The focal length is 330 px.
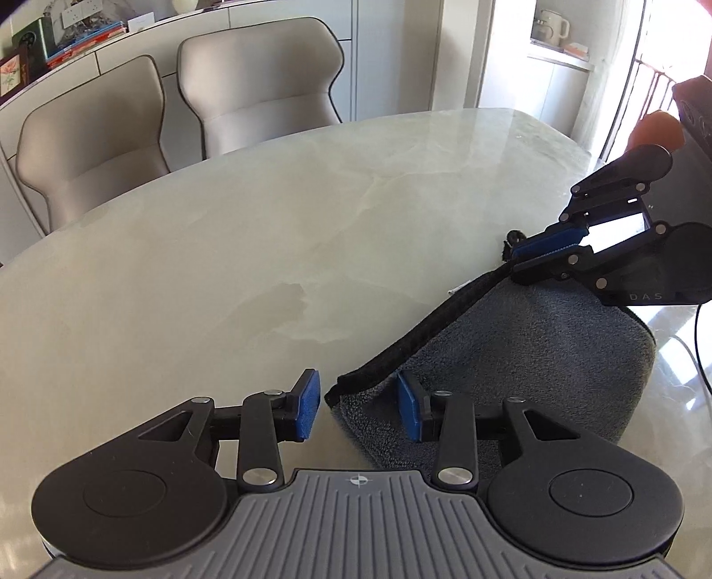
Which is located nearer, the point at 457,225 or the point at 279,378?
the point at 279,378

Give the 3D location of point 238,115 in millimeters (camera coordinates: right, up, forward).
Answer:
(-312, 484, 748)

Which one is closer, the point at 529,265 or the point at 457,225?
the point at 529,265

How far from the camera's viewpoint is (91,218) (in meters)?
0.276

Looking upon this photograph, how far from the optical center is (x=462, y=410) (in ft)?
0.282

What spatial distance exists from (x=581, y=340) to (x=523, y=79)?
151.2 centimetres

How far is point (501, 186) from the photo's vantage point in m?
0.321

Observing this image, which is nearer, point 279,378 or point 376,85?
point 279,378

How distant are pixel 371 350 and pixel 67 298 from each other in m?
0.262

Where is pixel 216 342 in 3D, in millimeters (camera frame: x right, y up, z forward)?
(-89, -26, 198)

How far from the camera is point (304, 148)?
0.347 metres

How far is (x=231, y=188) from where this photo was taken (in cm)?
29.7

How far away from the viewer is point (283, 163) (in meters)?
0.325

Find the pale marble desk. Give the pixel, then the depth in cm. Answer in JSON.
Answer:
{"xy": [267, 232], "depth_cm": 26.0}

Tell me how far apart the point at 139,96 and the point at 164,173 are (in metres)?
0.223

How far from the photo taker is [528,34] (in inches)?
31.72

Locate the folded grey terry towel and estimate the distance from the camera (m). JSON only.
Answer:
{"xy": [525, 356], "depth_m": 0.174}

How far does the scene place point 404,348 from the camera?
167 millimetres

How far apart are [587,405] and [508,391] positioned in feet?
0.172
